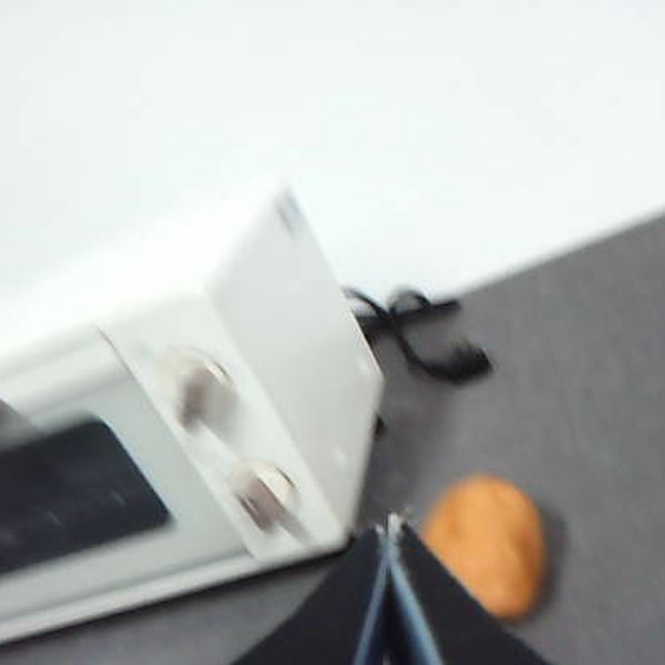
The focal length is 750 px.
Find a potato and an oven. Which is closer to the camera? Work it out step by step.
Potato: at (497, 545), depth ~ 37.2 cm
Oven: at (99, 467), depth ~ 45.0 cm
Compare the depths: 37.2 < 45.0
Closer to the camera: potato
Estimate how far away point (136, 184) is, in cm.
76.6
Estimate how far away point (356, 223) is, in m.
0.78
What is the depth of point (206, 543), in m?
0.47
